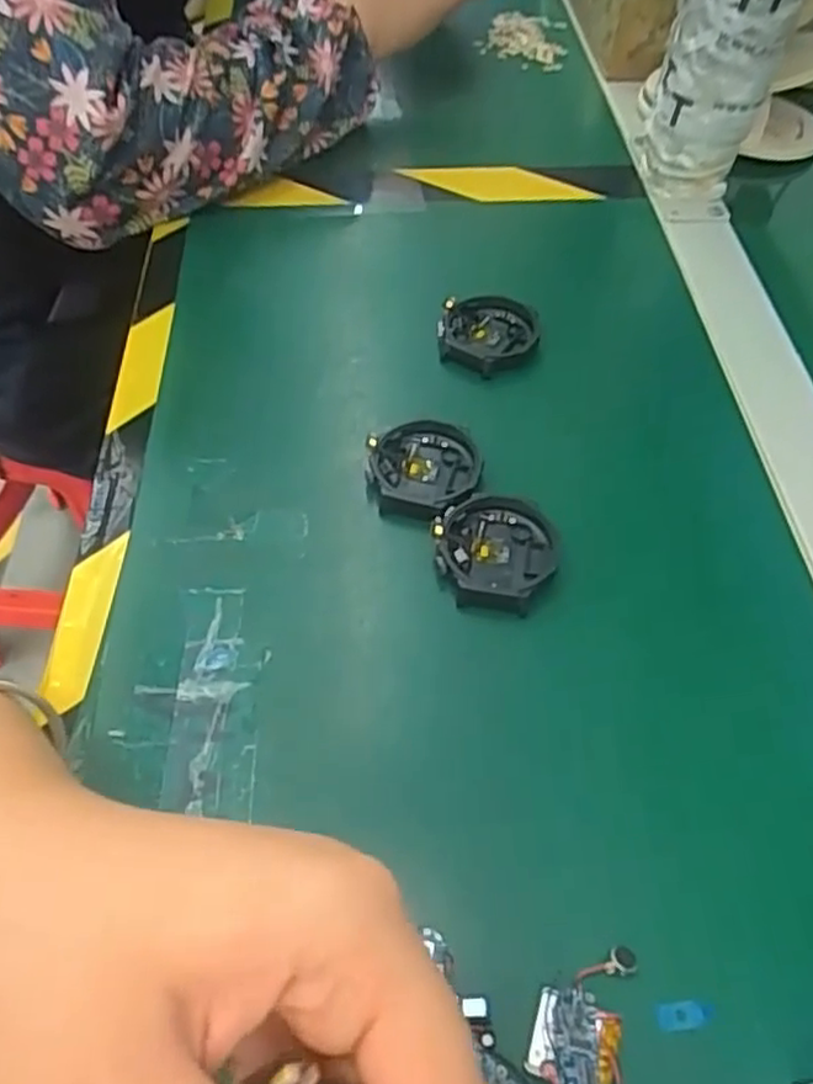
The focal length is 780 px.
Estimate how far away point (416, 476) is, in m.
0.340
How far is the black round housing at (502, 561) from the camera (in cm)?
32.1
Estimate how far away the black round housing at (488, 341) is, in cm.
40.1
